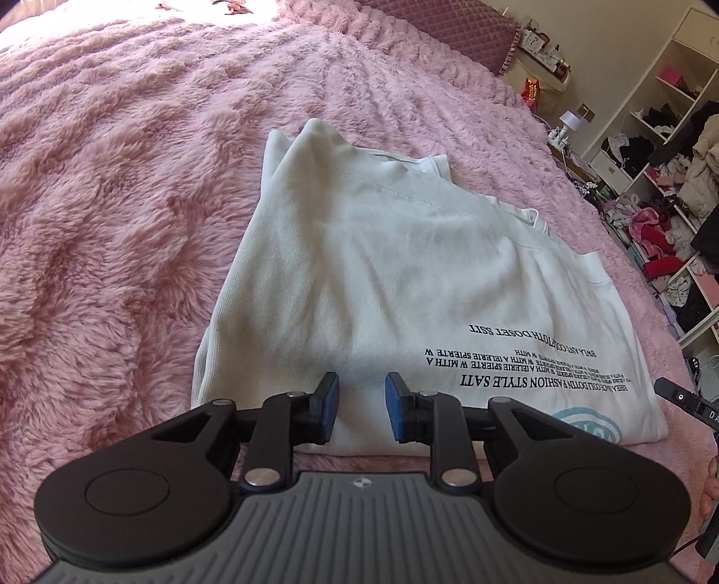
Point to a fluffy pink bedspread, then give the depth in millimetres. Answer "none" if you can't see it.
(x=113, y=202), 160 mm

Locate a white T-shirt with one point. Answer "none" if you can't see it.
(x=382, y=279)

